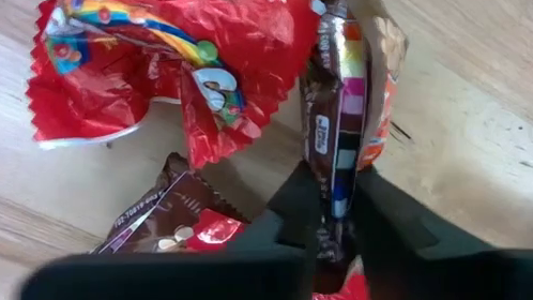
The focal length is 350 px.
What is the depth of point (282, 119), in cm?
11.8
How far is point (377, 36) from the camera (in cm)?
7.8
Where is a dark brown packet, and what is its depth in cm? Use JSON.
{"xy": [166, 210], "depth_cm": 10.4}
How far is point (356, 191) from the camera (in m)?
0.089
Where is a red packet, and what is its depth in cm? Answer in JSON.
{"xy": [203, 49], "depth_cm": 7.9}
